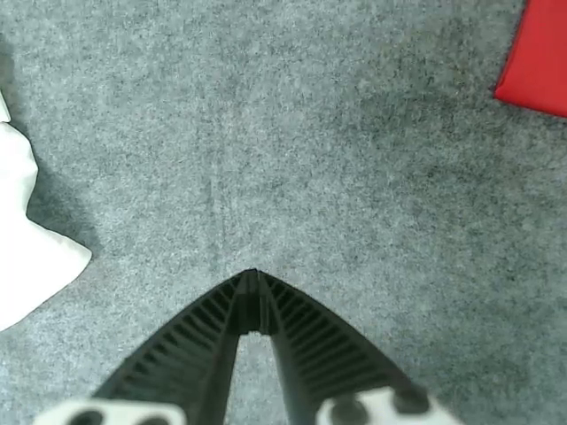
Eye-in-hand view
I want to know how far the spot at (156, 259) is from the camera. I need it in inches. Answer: 10.0 inches
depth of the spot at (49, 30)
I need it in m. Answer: 0.244 metres
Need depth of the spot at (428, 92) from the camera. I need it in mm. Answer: 230 millimetres
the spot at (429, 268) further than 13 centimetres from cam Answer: yep
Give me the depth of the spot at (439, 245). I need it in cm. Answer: 24.0 centimetres
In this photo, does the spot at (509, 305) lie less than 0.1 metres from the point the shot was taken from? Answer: nope
